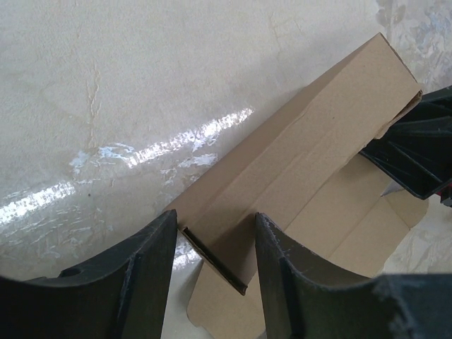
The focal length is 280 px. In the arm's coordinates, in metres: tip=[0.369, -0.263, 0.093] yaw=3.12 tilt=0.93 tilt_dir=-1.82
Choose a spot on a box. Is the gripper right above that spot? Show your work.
Box: at (277, 171)
Spot straight below the gripper: (215, 217)
Gap right in the image ~ 0.034 m
Gap up in the image ~ 0.026 m
Image right, in the arm's axes = (cos(yaw), sin(yaw)) = (cos(3.12), sin(3.12)) = (-1.000, 0.022)
Image up, in the arm's axes = (-sin(yaw), cos(yaw)) = (-0.022, -1.000)
Move = gap right * image right + gap up * image up = 0.034 * (-1.000, 0.022) + 0.026 * (-0.022, -1.000) = (-0.035, -0.025) m
New position = tip + move = (0.369, -0.263) + (-0.035, -0.025) = (0.334, -0.288) m
Length of the move = sqrt((-0.035)**2 + (-0.025)**2) = 0.043 m
Lined up (within 0.02 m)? 0.043 >= 0.02, so no
